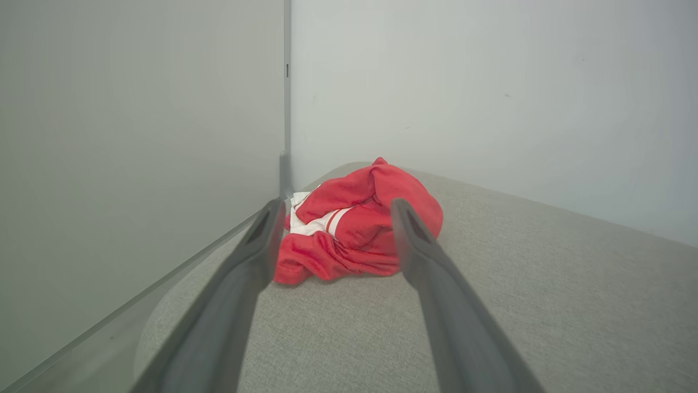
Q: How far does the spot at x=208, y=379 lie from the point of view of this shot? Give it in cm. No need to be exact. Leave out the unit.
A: 5
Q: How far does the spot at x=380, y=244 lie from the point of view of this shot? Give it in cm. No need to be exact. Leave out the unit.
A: 28
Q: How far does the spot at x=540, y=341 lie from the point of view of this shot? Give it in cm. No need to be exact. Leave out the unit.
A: 23
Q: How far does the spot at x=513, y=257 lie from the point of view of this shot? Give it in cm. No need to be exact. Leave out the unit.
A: 32
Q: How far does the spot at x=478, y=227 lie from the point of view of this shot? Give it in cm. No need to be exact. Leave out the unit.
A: 37
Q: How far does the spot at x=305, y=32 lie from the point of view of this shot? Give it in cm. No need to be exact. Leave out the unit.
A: 76
